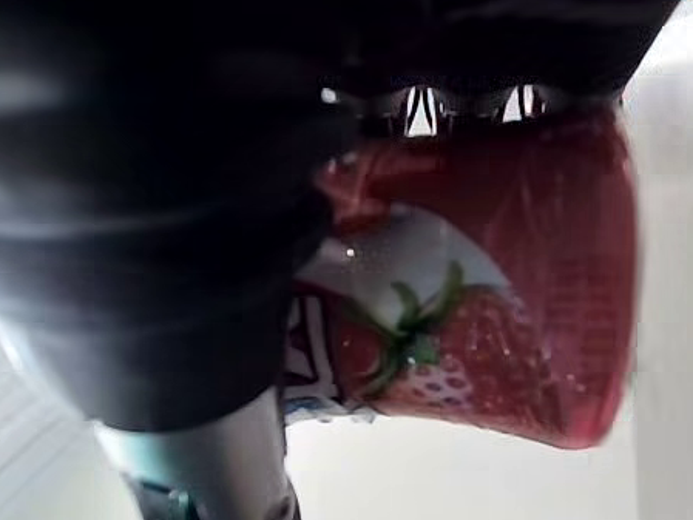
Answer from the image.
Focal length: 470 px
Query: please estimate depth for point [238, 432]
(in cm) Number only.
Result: 7.2
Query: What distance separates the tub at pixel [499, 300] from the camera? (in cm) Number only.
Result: 8.6
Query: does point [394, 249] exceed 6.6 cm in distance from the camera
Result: yes
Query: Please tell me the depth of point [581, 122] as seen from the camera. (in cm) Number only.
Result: 8.9
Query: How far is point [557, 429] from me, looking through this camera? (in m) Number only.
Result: 0.086
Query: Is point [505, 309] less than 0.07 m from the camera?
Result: no
